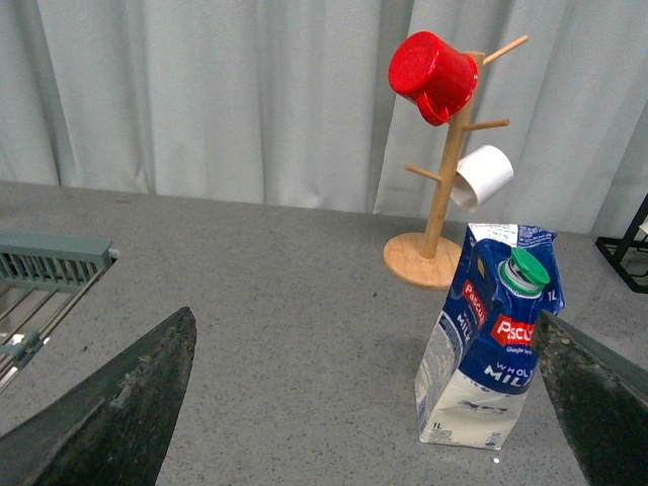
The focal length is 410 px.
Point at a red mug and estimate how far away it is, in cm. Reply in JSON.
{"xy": [429, 74], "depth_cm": 40.1}
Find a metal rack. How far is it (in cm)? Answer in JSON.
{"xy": [41, 295], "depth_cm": 58.6}
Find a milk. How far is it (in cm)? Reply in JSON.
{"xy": [490, 338], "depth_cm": 27.6}
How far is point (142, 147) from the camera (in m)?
0.710
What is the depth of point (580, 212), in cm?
69.8
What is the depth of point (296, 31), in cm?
58.0
